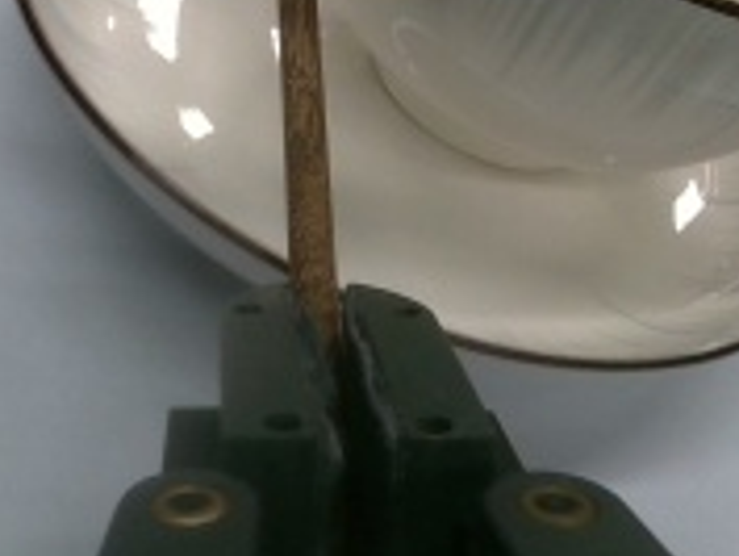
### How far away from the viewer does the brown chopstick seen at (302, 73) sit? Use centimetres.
14.1 cm

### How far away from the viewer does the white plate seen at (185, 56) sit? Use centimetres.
19.1 cm

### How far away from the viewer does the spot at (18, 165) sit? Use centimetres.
16.6 cm

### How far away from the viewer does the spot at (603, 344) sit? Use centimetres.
16.4 cm

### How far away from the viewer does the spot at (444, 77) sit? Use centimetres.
16.4 cm

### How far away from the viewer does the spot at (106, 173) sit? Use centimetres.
17.2 cm

